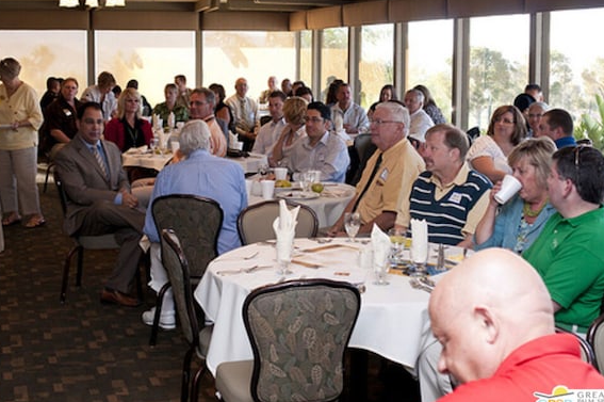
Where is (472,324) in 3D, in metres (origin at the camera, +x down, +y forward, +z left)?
(0.22, 1.73, -0.31)

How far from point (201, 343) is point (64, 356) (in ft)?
5.42

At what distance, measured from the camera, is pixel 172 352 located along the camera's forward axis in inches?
231

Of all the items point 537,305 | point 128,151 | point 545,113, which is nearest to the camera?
point 537,305

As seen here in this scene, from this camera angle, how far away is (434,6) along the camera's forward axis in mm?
12782

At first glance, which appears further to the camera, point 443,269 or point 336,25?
point 336,25

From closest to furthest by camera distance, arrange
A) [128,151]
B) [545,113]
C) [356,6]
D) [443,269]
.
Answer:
1. [443,269]
2. [545,113]
3. [128,151]
4. [356,6]

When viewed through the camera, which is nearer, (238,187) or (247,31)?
(238,187)

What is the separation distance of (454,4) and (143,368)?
8.07 metres

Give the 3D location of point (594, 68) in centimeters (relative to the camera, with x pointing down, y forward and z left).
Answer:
(-143, 1044, -318)

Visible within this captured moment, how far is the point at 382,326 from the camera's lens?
13.0ft

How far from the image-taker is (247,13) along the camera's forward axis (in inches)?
763

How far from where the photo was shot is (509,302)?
1.72 m

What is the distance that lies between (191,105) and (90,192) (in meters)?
1.95

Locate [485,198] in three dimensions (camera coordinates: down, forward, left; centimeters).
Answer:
(-1, 523, -100)

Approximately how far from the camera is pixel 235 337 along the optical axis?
4.15 m

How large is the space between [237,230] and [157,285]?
2.42 ft

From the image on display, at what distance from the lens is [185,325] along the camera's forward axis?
4513mm

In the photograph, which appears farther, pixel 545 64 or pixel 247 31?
pixel 247 31

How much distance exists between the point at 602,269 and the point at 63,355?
3307 millimetres

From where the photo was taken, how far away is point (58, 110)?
11204 mm

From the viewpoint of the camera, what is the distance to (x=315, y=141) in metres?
8.10

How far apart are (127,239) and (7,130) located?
3598 millimetres
